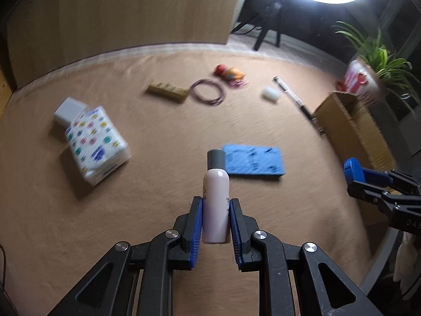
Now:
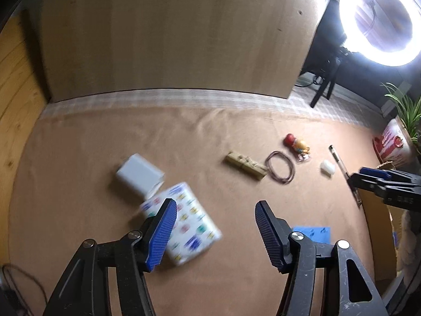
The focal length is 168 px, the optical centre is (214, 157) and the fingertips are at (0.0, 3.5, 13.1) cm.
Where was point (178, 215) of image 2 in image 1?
[89, 131]
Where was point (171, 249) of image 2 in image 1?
[80, 162]
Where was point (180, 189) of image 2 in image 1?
[96, 111]
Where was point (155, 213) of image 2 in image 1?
[72, 134]
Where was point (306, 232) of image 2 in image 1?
[244, 152]
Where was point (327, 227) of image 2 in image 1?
[275, 148]
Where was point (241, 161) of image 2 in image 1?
[160, 87]
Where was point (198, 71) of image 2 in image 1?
[132, 32]
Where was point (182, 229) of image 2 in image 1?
[90, 142]
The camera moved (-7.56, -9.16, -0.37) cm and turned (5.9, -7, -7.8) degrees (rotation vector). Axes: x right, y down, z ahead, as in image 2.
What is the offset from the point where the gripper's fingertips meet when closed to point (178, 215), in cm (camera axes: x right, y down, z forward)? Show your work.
In image 1: (89, 131)
Lens distortion: too large to triangulate
Estimated depth ≈ 16.9 cm
Right of the camera ≈ -3.9 cm
Down from the camera ≈ 6.2 cm
From the fingertips = (right, down, depth) − fingertips = (-3.9, 6.2, 16.9) − (0.0, 3.5, 13.1) = (-3.9, 2.7, 3.8) cm
Would closing now pinch that exact spot? no
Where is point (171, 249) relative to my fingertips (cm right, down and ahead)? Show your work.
In image 1: (80, 162)
Lens distortion: too large to triangulate
Estimated depth ≈ 14.9 cm
Right of the camera ≈ -4.4 cm
Down from the camera ≈ 9.4 cm
From the fingertips = (right, down, depth) − fingertips = (-4.4, 9.4, 14.9) − (0.0, 3.5, 13.1) = (-4.4, 5.9, 1.8) cm
Would closing now pinch that exact spot? no
